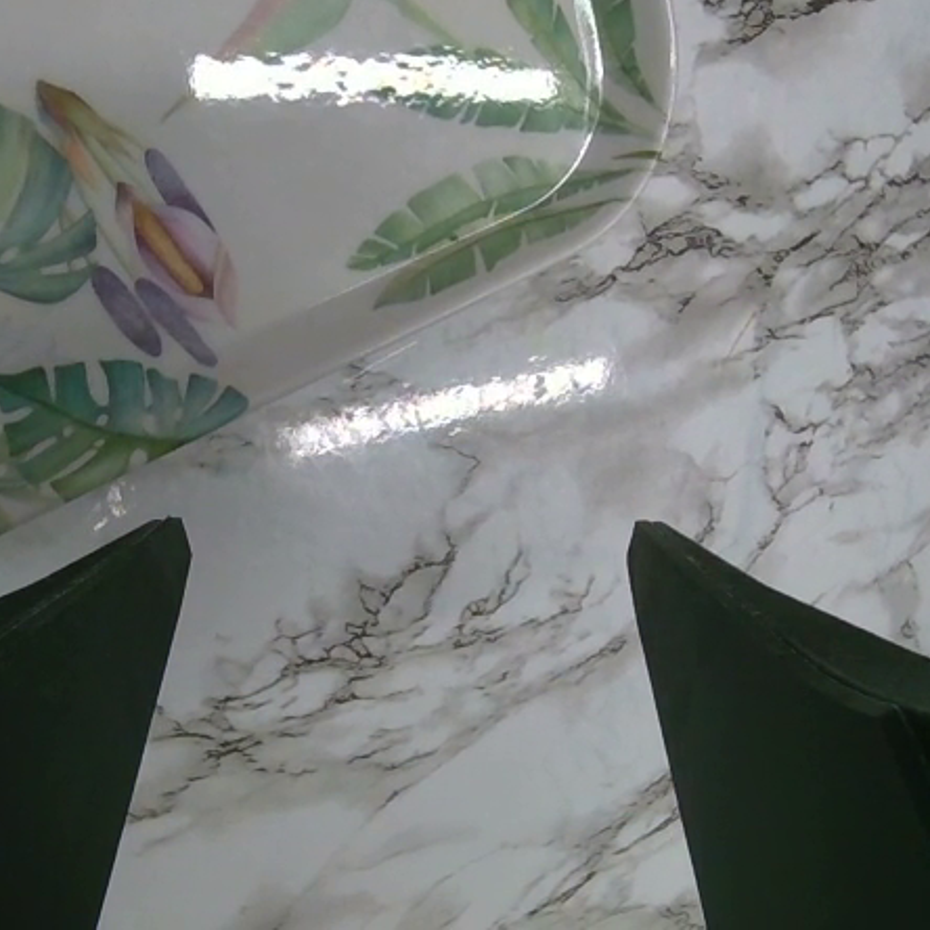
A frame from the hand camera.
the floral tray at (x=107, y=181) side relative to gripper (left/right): left
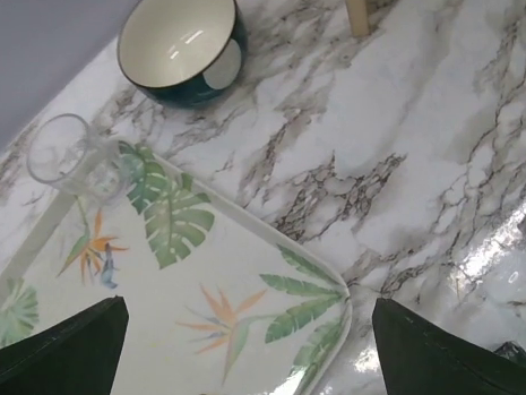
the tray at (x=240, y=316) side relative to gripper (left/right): left
